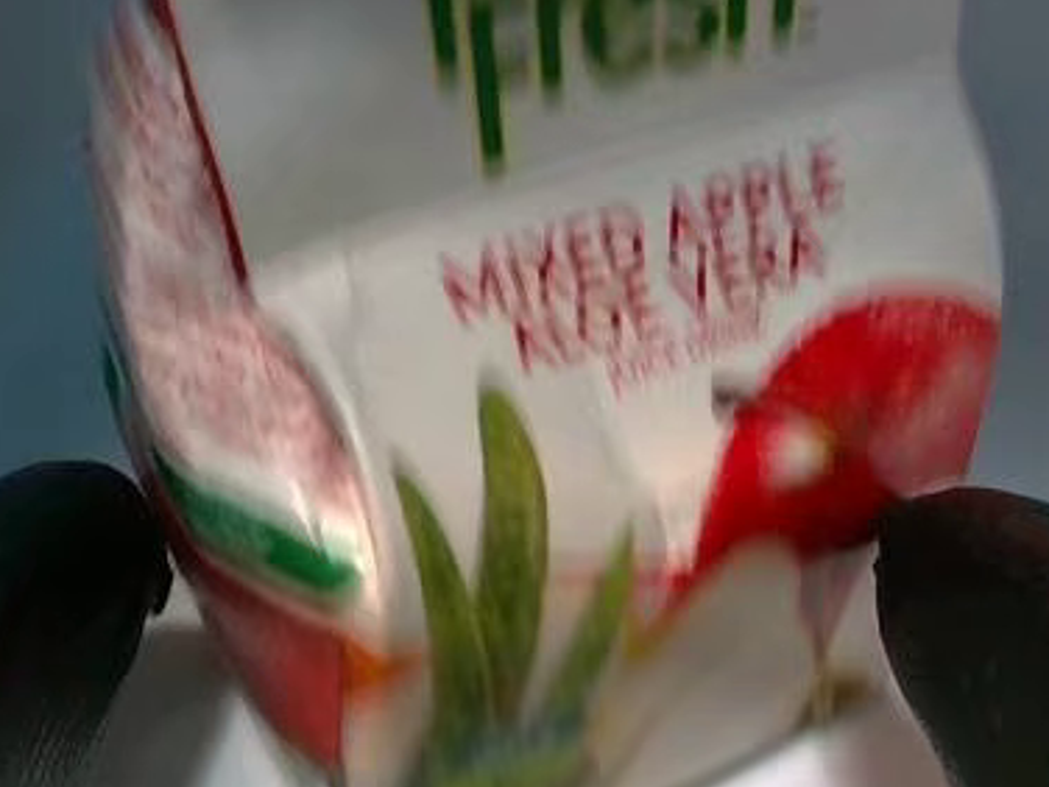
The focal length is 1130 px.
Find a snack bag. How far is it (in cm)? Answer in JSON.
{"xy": [542, 171], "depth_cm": 7.8}
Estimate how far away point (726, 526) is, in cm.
8.6
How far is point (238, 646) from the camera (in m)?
0.086
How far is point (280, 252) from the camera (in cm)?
7.3
